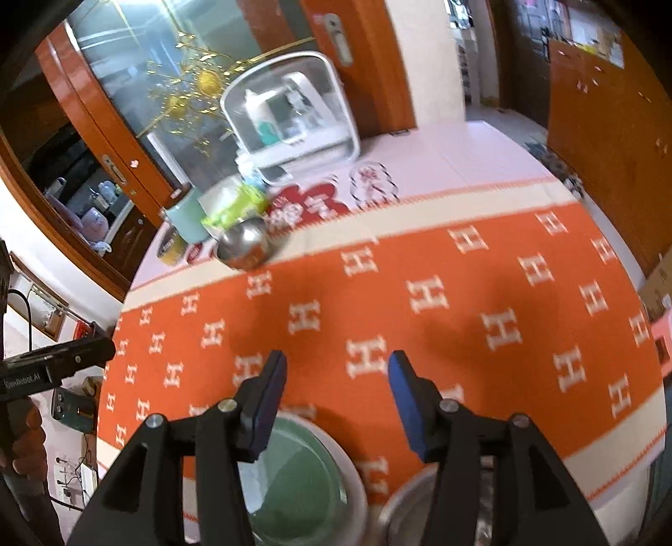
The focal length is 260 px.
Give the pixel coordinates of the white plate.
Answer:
[357,483]

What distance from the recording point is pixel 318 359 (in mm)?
321

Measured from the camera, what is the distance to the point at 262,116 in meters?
0.463

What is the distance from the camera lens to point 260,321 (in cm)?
38.2

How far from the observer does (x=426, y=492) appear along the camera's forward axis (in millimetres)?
177

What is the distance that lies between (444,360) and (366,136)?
62.2cm

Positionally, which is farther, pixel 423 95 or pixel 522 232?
pixel 423 95

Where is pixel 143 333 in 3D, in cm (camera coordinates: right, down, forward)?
(-45.2, 10.2, 46.7)

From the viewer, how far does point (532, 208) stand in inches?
13.34

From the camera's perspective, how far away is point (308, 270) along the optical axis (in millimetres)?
409

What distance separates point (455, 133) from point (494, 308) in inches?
20.15

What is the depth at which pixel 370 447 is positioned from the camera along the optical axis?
9.56 inches

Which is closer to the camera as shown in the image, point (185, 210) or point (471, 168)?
point (471, 168)

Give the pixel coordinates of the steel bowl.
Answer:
[246, 244]

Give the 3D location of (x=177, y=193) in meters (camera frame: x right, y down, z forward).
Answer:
(-0.378, -0.226, 0.491)

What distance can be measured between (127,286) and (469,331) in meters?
1.615

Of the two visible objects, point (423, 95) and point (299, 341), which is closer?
point (299, 341)

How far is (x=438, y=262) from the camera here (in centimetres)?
34.5

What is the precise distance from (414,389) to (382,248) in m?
0.317
